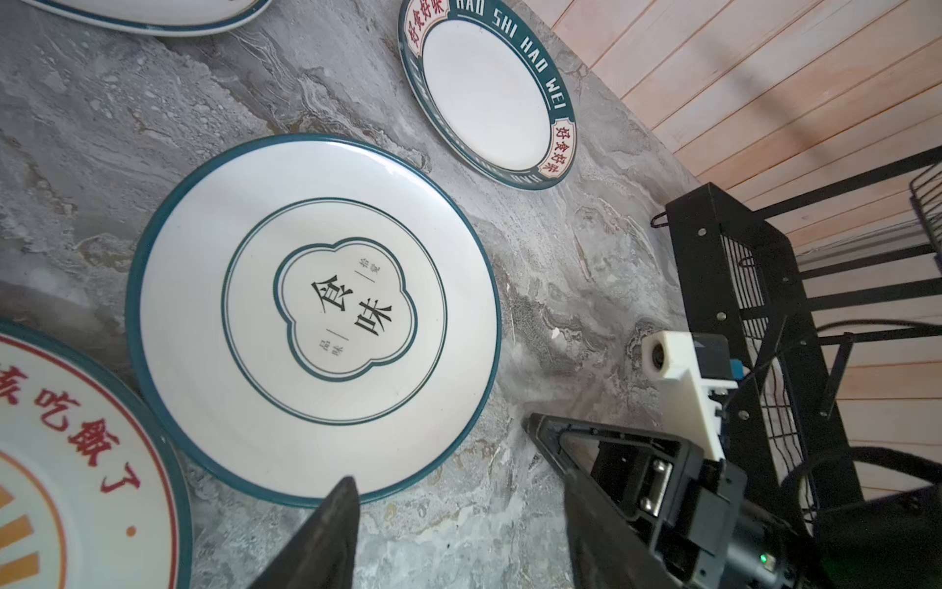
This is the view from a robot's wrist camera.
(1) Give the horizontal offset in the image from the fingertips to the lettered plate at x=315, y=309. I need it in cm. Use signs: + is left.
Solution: +8.4
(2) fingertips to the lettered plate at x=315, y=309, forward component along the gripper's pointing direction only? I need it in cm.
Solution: 11.3
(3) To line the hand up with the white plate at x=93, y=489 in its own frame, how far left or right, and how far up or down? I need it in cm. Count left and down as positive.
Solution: +14.8, +3.5
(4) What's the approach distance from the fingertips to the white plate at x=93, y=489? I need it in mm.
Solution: 28
